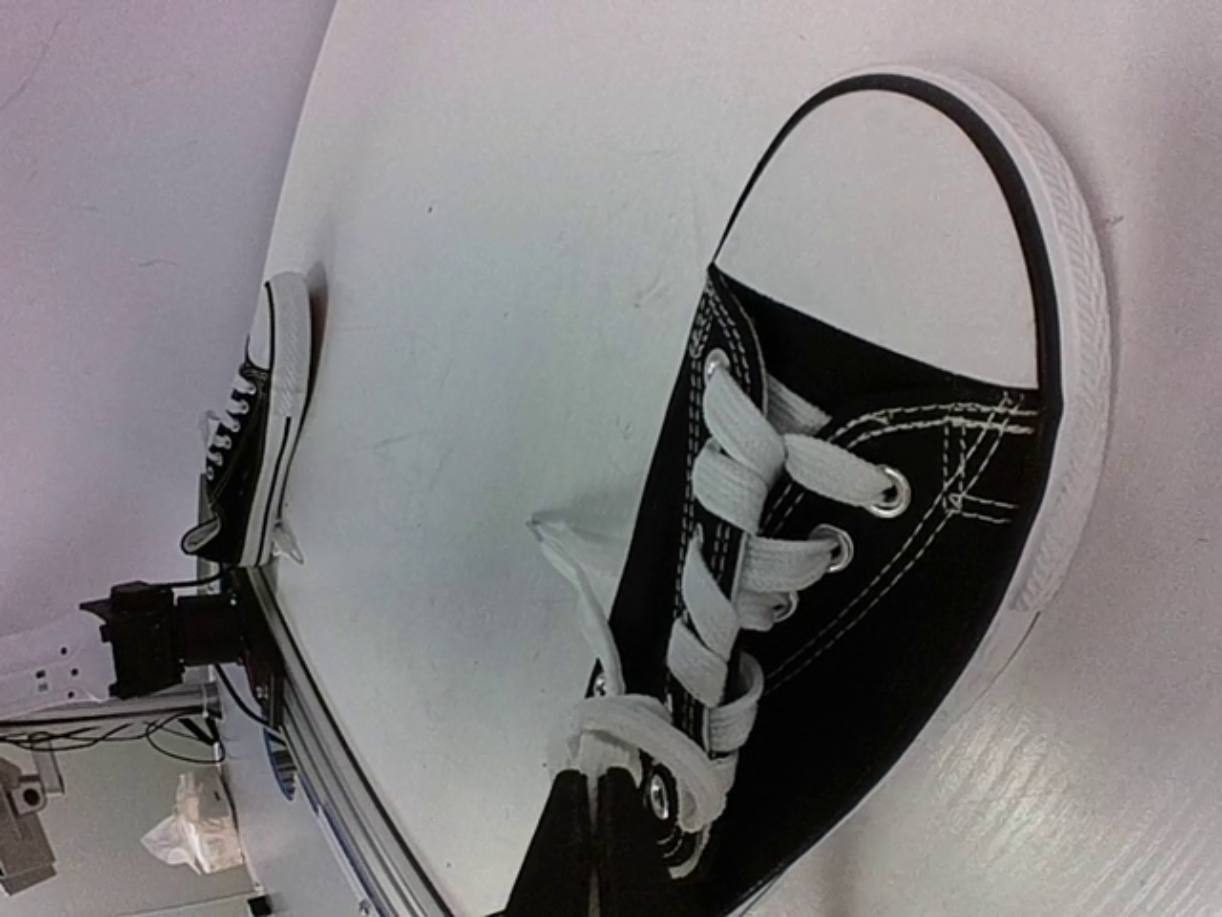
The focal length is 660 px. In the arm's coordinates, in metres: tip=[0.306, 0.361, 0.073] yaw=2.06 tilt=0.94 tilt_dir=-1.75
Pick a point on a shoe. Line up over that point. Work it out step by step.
Shoe: at (871, 482)
Spot straight below the gripper: (686, 757)
Gap right in the image ≈ 0.025 m
Gap up in the image ≈ 0.048 m
Image right, in the arm's axes = (cos(yaw), sin(yaw)) = (cos(2.06), sin(2.06)) = (-0.470, 0.883)
Image up, in the arm's axes = (-sin(yaw), cos(yaw)) = (-0.883, -0.470)
Move = gap right × image right + gap up × image up = 0.025 × (-0.470, 0.883) + 0.048 × (-0.883, -0.470) = (-0.054, 0.000) m
Goal = tip + move = (0.306, 0.361) + (-0.054, 0.000) = (0.252, 0.361) m
Length of the move = √((-0.054)² + 0.000²) = 0.054 m
Lined up to begin with (within 0.02 m)? 0.054 ≥ 0.02, so no
